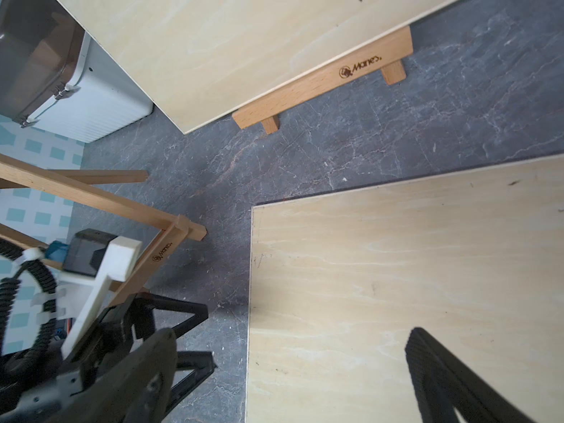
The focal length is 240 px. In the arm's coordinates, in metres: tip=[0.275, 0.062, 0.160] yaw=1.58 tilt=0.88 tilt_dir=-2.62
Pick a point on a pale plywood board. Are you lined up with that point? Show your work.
Pale plywood board: pixel (498, 257)
Going straight down, the gripper lands at: (380, 312)
Offset right in the image ~ 0.094 m
Offset up in the image ~ 0.043 m
Image right, in the arm's axes = (cos(yaw), sin(yaw)) = (cos(1.58), sin(1.58)) = (-0.009, 1.000)
Image up, in the arm's axes = (-sin(yaw), cos(yaw)) = (-1.000, -0.009)
Move = offset right * image right + offset up * image up = 0.094 * (-0.009, 1.000) + 0.043 * (-1.000, -0.009) = (-0.044, 0.094) m
New position = tip + move = (0.275, 0.062) + (-0.044, 0.094) = (0.231, 0.156) m
Length of the move = sqrt((-0.044)**2 + 0.094**2) = 0.104 m
Lined up (within 0.02 m)? 0.104 >= 0.02, so no
